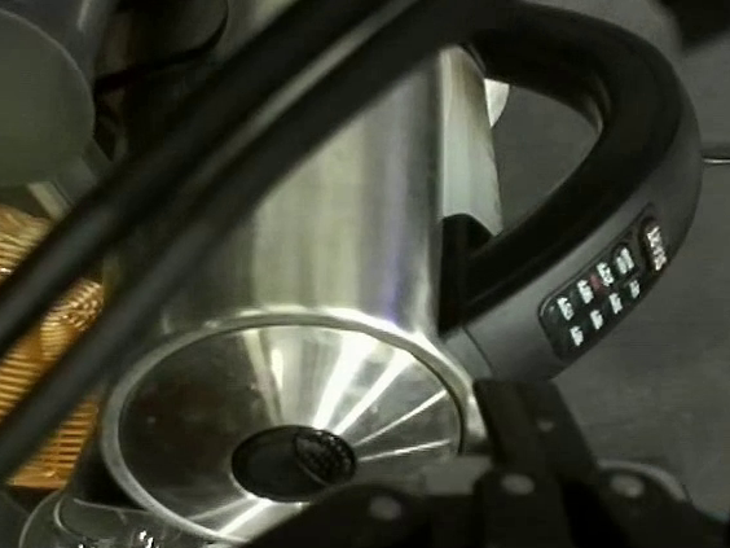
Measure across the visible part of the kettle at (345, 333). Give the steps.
True size: about 22.1 cm
Edges: (134, 500), (673, 74)
Apparent size = sqrt((673 - 134)^2 + (500 - 74)^2) = 687 px
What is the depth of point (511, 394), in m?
0.16
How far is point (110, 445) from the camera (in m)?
0.29
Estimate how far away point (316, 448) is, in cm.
28.8
